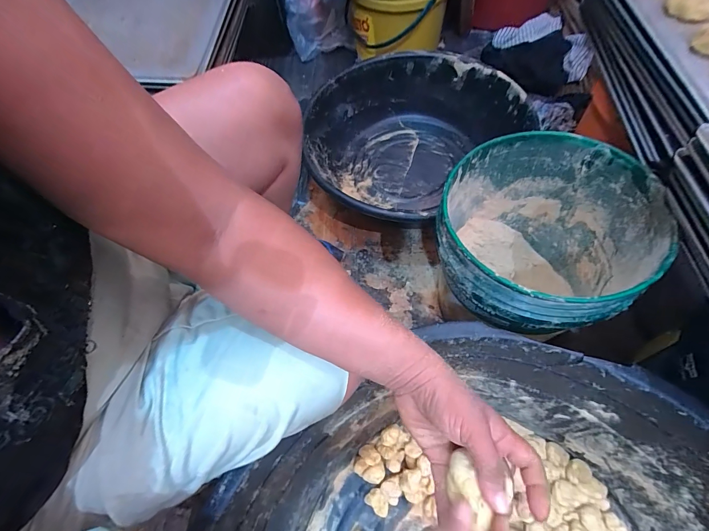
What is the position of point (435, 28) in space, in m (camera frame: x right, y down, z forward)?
(0.199, -0.585, 0.813)

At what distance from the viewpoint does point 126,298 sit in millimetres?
316

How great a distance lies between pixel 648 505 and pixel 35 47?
0.777m

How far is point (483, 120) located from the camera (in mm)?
901

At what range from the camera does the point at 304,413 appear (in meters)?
0.320

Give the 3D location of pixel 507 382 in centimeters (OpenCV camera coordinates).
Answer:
(23.1, 17.6, 49.5)

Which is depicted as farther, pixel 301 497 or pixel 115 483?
pixel 301 497

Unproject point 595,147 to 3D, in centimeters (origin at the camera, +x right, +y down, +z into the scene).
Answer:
(35.7, -17.4, 48.7)

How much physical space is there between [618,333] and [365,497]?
572mm

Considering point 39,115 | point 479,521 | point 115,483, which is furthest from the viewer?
point 115,483

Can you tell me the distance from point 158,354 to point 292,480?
0.276m

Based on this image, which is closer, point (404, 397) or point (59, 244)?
point (59, 244)

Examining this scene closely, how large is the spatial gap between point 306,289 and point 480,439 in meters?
0.176

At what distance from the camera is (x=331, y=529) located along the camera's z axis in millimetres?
543

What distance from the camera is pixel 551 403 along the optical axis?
19.20 inches

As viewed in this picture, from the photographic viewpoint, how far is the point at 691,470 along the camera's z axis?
394 millimetres

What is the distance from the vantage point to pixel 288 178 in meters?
0.505

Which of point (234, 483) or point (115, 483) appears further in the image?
point (234, 483)

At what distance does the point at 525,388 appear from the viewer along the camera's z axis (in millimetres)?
489

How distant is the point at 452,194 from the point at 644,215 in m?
0.260

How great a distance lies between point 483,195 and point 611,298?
0.991ft

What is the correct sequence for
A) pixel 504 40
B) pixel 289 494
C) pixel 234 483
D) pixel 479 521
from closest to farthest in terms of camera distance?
1. pixel 479 521
2. pixel 234 483
3. pixel 289 494
4. pixel 504 40

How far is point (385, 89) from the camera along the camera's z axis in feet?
3.192
